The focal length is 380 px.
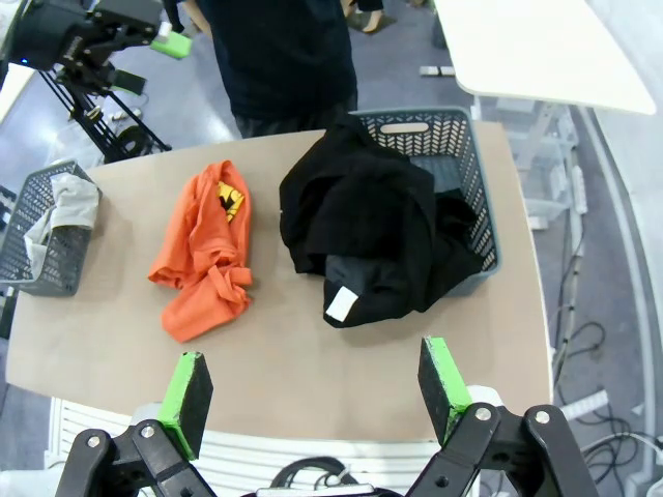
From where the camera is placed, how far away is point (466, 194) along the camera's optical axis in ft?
2.097

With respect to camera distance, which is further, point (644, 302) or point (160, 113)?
point (160, 113)

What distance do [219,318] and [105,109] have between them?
263.8 cm

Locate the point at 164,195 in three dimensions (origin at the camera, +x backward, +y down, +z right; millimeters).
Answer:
(-770, -142, -367)

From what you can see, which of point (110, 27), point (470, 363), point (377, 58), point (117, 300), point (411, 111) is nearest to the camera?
point (110, 27)

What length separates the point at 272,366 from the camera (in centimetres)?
59.1

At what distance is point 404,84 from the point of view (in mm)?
1987

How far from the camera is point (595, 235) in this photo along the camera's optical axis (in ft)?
4.775

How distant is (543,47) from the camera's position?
0.815 meters

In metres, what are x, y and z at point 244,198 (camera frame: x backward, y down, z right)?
(-0.681, -0.113, -0.158)

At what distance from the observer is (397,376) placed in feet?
1.824

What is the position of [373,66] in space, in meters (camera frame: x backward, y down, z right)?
(-2.085, -1.175, 0.262)

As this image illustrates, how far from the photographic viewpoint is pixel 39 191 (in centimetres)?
78.0

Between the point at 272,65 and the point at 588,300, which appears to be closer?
the point at 272,65

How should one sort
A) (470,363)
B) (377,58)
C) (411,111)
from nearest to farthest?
1. (470,363)
2. (411,111)
3. (377,58)

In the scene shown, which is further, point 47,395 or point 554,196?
point 554,196

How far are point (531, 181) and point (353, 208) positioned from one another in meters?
1.517

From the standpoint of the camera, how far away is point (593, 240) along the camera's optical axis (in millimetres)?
1448

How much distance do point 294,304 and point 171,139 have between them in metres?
1.880

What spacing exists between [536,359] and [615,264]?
1313 mm

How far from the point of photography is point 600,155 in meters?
1.603

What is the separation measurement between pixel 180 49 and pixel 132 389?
0.594m

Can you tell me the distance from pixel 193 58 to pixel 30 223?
217.3 centimetres
